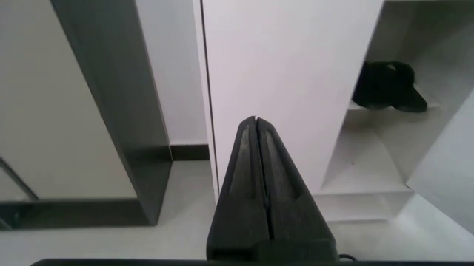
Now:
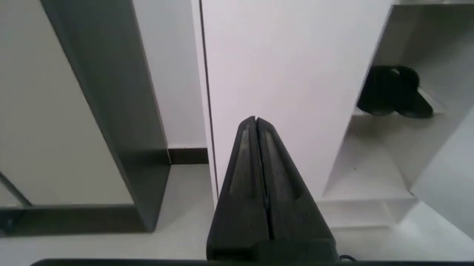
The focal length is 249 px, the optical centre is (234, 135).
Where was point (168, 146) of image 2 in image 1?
[170, 143]
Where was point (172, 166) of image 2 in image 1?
[173, 162]
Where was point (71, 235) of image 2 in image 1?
[76, 229]
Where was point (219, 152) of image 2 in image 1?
[220, 148]
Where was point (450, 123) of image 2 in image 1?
[444, 116]
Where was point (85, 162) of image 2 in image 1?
[90, 157]
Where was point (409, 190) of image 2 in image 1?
[406, 183]
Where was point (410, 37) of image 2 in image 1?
[406, 33]
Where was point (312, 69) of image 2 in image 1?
[308, 64]
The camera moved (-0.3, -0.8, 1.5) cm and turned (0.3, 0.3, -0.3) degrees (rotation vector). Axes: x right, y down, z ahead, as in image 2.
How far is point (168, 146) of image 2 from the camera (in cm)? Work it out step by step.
In image 1: (170, 143)
Lens distortion: small
Without the rotation = (170, 143) rotated by (-0.3, -0.3, 0.3) degrees = (169, 144)
Parallax in y = 144 - 146 = -2 px, too small to triangulate
Depth by eye: about 79.0 cm
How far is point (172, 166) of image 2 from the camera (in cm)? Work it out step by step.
In image 1: (173, 162)
Lens distortion: small
Without the rotation = (173, 162) rotated by (-0.3, -0.3, 0.3) degrees = (171, 163)
Parallax in y = 163 - 166 = -3 px, too small to triangulate
Depth by eye: about 81.5 cm
